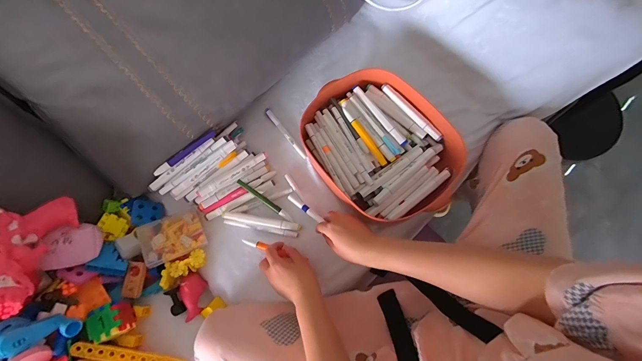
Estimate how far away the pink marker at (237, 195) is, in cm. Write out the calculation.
Edges: (202, 212), (273, 170)
Real size parallel to the image plane ~ 16.2 cm
Size in the image = sqrt((273 - 202)**2 + (212 - 170)**2) = 82 px
Focal length ~ 320 px
Distance from the camera = focal length * real size / size in the image = 320 * 16.2 / 82 = 63.2 cm
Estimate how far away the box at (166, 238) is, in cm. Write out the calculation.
Edges: (141, 250), (203, 228)
Real size parallel to the image plane ~ 12.4 cm
Size in the image = sqrt((203 - 141)**2 + (250 - 228)**2) = 66 px
Distance from the camera = focal length * real size / size in the image = 320 * 12.4 / 66 = 60.1 cm
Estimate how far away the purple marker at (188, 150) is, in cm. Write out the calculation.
Edges: (153, 174), (215, 130)
Real size parallel to the image plane ~ 13.9 cm
Size in the image = sqrt((215 - 153)**2 + (174 - 130)**2) = 76 px
Distance from the camera = focal length * real size / size in the image = 320 * 13.9 / 76 = 58.5 cm
